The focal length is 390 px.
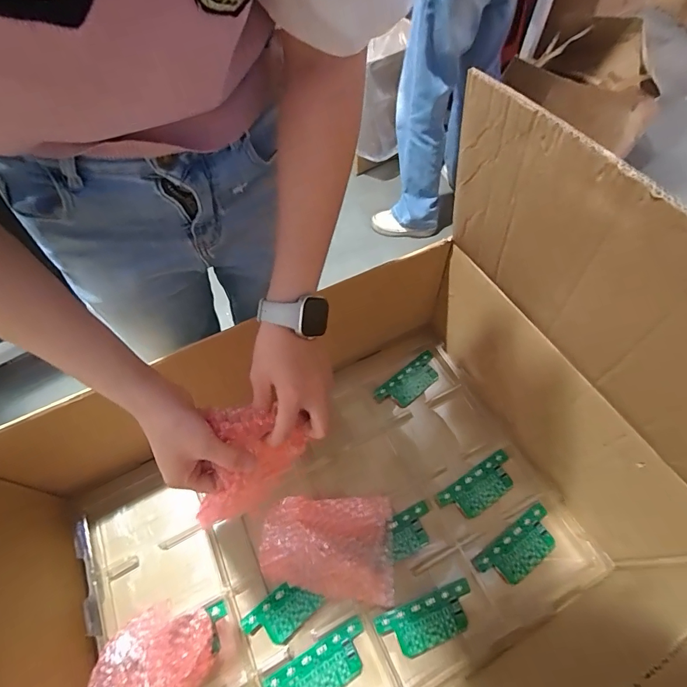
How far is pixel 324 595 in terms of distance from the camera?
0.526 meters

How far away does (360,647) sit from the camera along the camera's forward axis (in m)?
0.509

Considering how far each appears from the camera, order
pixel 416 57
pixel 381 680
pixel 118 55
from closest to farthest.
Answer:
1. pixel 118 55
2. pixel 381 680
3. pixel 416 57

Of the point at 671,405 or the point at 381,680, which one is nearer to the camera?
the point at 671,405

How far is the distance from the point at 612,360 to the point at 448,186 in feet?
4.487

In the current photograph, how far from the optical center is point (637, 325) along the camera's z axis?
13.12 inches

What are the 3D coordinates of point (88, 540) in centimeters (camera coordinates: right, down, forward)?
(-37.1, 28.6, 56.9)

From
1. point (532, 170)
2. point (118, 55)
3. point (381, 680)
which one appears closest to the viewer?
point (118, 55)

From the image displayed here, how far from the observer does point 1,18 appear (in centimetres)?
15.3

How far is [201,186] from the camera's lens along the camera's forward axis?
34.9 cm

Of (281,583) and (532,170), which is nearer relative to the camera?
(532,170)

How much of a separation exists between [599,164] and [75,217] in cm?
43.6

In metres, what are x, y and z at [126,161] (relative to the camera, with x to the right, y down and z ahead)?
(-0.179, -0.149, 0.322)

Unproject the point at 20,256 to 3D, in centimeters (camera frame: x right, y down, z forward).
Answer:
(-26.2, -7.0, 31.8)

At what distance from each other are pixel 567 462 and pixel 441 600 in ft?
0.836

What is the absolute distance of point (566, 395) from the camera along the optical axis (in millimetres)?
494

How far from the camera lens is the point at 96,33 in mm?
175

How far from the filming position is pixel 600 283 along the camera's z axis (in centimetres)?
34.4

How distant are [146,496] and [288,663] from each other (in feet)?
1.051

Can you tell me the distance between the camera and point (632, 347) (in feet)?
1.153

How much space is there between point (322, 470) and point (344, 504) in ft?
0.427

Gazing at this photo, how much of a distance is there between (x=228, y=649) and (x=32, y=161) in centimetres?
58.7
